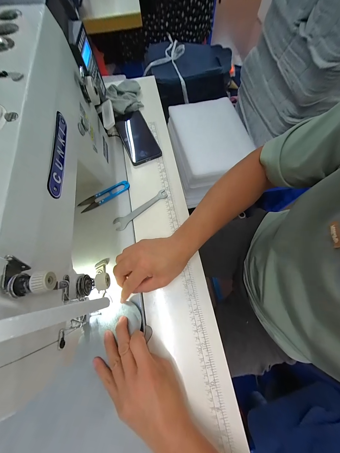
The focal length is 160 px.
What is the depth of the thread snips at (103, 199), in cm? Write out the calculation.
Opposite edges: (78, 206), (127, 181)
True span across the view ≈ 12.3 cm
Span in pixels = √((127 − 78)² + (206 − 181)²) = 55 px
Distance = focal length × true span ÷ span in pixels = 160 × 12.3 ÷ 55 = 35.8 cm
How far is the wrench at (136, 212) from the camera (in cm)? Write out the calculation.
Opposite edges: (115, 227), (167, 195)
True span across the view ≈ 13.2 cm
Span in pixels = √((167 − 115)² + (227 − 195)²) = 61 px
Distance = focal length × true span ÷ span in pixels = 160 × 13.2 ÷ 61 = 34.6 cm
